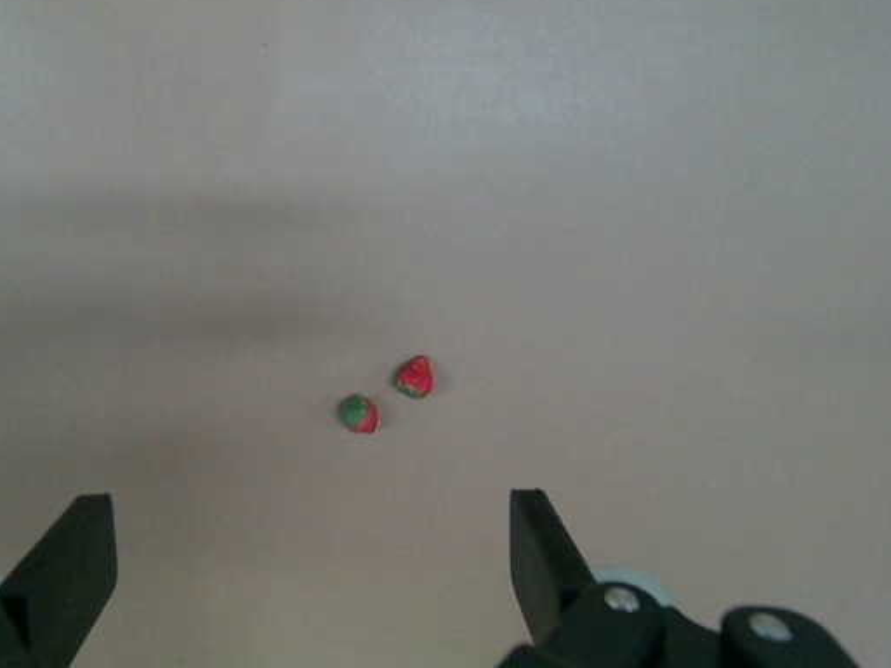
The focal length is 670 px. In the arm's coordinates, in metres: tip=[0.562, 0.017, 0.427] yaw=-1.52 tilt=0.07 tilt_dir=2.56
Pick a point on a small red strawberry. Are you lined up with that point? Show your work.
Small red strawberry: at (414, 373)
Spot straight below the gripper: (361, 237)
Error right in the picture ≈ 0.046 m
Error up in the picture ≈ -0.122 m
Picture right, in the arm's axes = (cos(yaw), sin(yaw)) = (cos(-1.52), sin(-1.52)) = (0.051, -0.999)
Picture up, in the arm's axes = (-sin(yaw), cos(yaw)) = (0.999, 0.051)
Move = error right × picture right + error up × picture up = 0.046 × (0.051, -0.999) + (-0.122) × (0.999, 0.051) = (-0.120, -0.052) m
Goal = tip + move = (0.562, 0.017) + (-0.120, -0.052) = (0.442, -0.035) m
Distance to move = √((-0.120)² + (-0.052)²) = 0.131 m
Lined up (within 0.02 m)? 0.131 ≥ 0.02, so no
